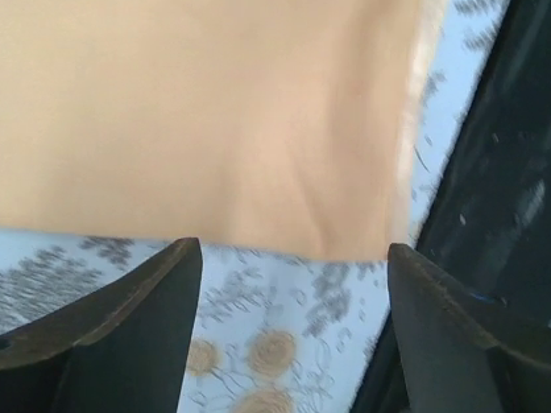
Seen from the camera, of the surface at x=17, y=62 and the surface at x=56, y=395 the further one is the surface at x=17, y=62.
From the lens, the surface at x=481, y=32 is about 0.261 meters away.
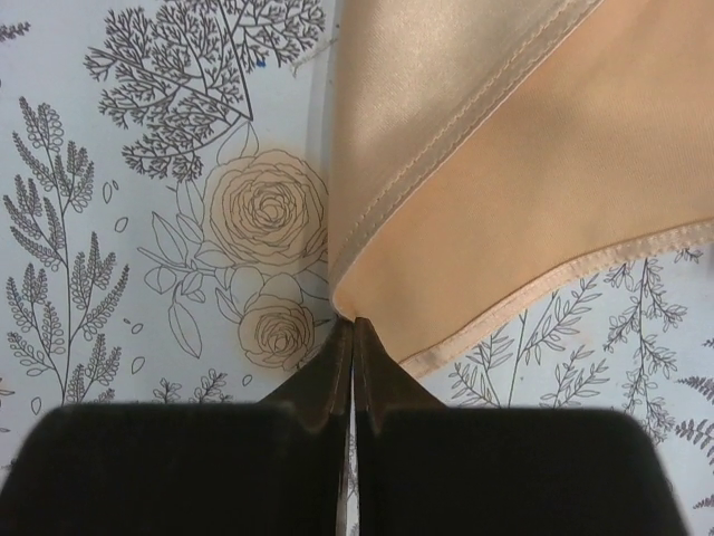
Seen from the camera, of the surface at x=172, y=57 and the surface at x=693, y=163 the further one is the surface at x=693, y=163.
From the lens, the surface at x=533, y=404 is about 0.173 meters away.
